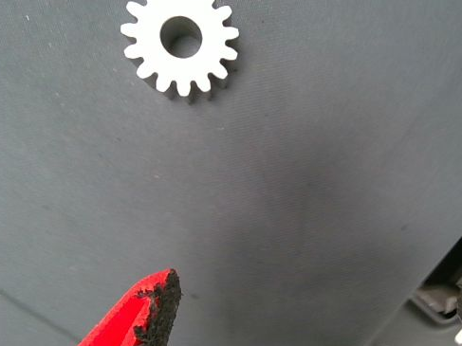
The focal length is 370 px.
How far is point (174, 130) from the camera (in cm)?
16.0
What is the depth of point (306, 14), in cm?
16.4
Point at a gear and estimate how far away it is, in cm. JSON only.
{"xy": [173, 12], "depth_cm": 13.3}
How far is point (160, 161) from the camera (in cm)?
16.1
